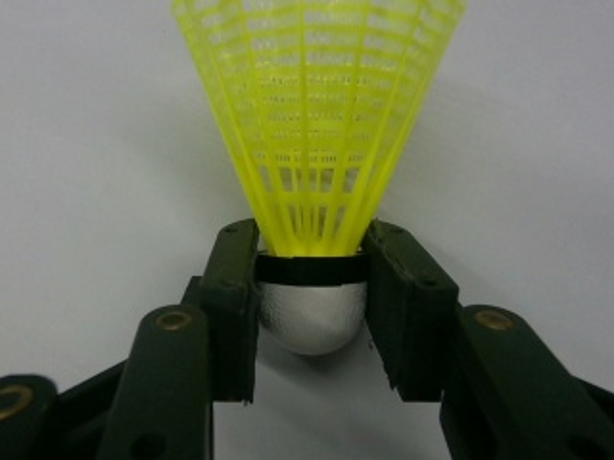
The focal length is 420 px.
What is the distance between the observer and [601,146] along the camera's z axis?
0.131 metres

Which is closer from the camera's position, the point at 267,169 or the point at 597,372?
the point at 267,169

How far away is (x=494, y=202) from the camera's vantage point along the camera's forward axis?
0.124 meters

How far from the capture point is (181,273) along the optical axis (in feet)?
0.368

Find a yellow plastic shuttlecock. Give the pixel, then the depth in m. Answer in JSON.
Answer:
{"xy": [315, 106], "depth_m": 0.065}

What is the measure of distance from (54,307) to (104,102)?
62 millimetres

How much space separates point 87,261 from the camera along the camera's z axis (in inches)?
4.38

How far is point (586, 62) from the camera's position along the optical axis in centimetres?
13.7

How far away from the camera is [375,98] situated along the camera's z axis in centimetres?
6.6

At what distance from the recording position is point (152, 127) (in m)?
0.122

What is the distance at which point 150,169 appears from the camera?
0.389 feet

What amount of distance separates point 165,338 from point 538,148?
0.392 ft

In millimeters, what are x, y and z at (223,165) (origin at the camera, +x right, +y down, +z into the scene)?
(-25, -19, 120)

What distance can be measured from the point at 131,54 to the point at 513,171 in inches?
4.79

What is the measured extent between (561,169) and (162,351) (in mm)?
123

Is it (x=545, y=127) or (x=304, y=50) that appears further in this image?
(x=545, y=127)

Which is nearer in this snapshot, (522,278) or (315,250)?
(315,250)

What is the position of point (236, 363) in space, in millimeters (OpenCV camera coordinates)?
(-12, 22, 68)
